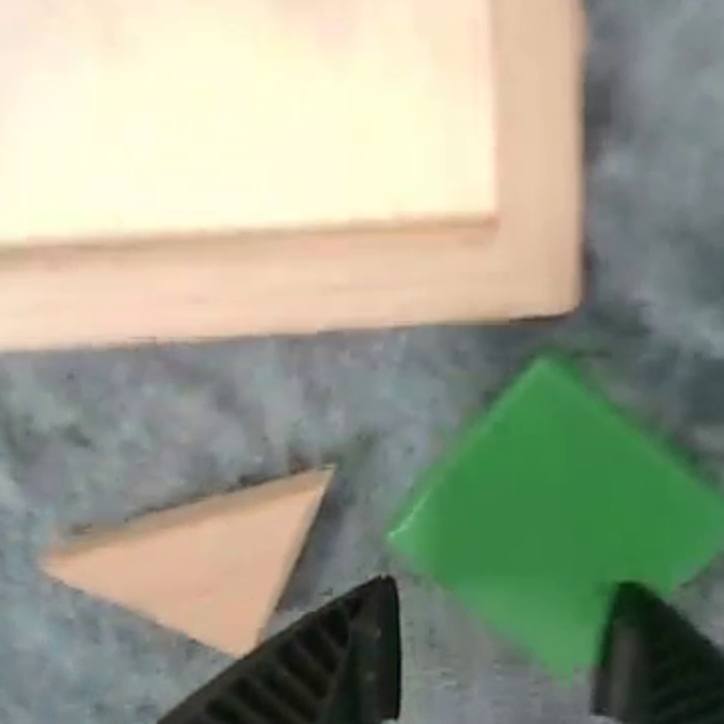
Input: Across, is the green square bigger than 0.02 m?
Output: yes
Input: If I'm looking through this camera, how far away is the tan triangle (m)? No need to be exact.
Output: 0.13
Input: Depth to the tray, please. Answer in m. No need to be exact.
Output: 0.10
